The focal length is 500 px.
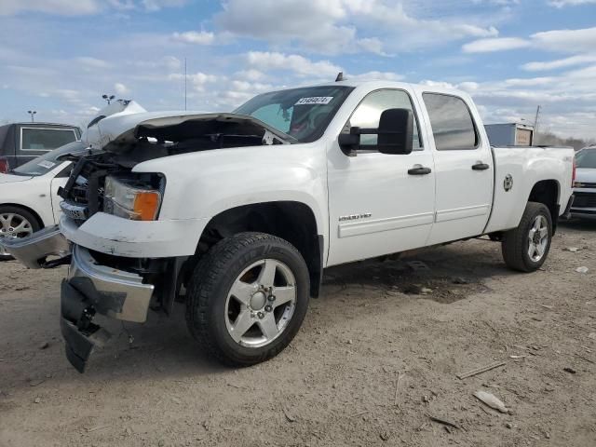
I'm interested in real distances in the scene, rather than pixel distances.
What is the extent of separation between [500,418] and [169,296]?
1975mm

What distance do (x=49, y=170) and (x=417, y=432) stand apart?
581 cm

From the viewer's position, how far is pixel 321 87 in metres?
4.27

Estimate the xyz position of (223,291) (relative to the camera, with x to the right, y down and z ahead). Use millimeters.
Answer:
(-449, 404, 3008)

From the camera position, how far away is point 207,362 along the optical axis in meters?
3.36

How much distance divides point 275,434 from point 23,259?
2.48m

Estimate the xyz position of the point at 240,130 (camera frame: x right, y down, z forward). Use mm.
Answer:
(-415, -672, 3643)

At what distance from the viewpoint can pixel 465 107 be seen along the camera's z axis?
499 centimetres

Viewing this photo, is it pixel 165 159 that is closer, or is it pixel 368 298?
pixel 165 159

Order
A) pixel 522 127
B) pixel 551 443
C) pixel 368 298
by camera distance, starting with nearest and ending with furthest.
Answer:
1. pixel 551 443
2. pixel 368 298
3. pixel 522 127

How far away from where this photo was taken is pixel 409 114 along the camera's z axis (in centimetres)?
332

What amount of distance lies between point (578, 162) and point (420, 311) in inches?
324

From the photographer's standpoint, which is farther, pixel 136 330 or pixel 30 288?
pixel 30 288

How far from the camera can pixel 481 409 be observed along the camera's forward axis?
9.23ft

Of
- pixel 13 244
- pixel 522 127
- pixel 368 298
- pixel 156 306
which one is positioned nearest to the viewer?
pixel 156 306

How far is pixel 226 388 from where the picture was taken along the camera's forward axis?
9.89 ft

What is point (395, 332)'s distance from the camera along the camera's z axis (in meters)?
3.88

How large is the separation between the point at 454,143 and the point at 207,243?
100 inches

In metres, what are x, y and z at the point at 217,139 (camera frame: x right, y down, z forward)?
(-0.61, -0.63, 3.78)

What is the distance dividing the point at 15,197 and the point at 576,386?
6.26 metres

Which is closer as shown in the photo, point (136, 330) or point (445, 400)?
point (445, 400)

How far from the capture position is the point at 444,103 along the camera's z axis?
472 cm

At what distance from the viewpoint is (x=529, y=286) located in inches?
207
